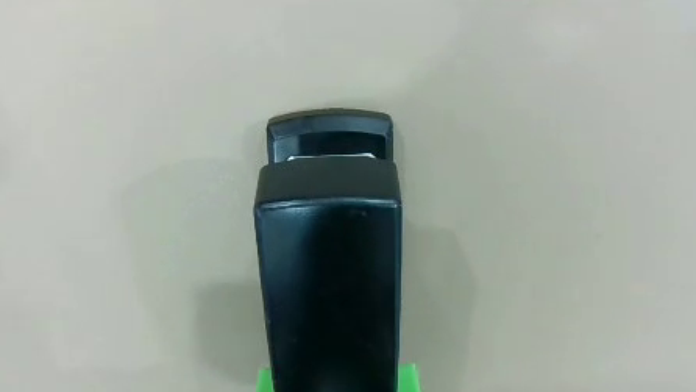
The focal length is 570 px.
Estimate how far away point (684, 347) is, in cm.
17.0
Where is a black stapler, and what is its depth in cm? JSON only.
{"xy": [328, 328], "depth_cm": 10.6}
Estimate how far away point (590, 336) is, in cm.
16.8
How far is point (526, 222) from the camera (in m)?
0.156
